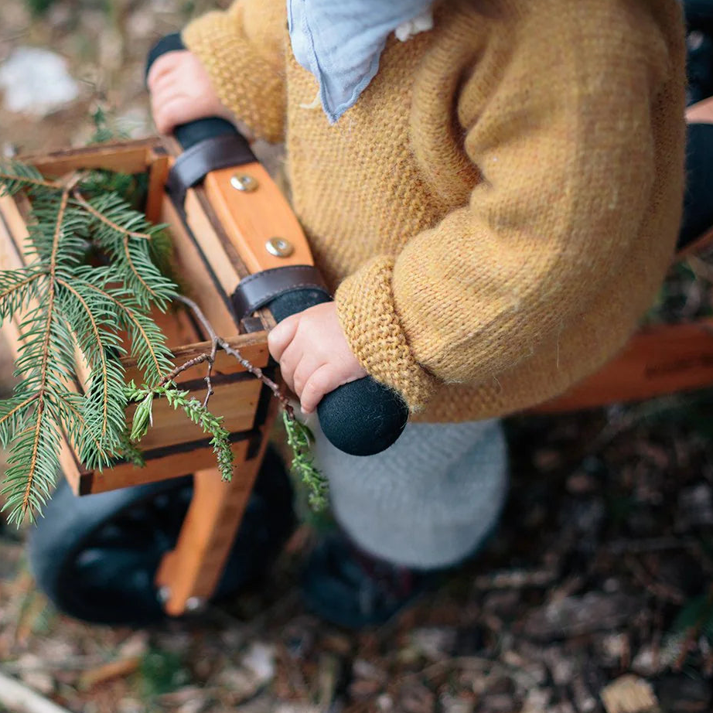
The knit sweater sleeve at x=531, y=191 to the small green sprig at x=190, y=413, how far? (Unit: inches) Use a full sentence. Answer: The actual distance between the knit sweater sleeve at x=531, y=191 and the small green sprig at x=190, y=413 is close to 8.5 inches.
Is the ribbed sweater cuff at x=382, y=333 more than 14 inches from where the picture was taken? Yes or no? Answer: Yes
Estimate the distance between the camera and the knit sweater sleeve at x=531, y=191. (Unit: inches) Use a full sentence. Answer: Looking through the camera, the knit sweater sleeve at x=531, y=191 is about 27.1 inches away.
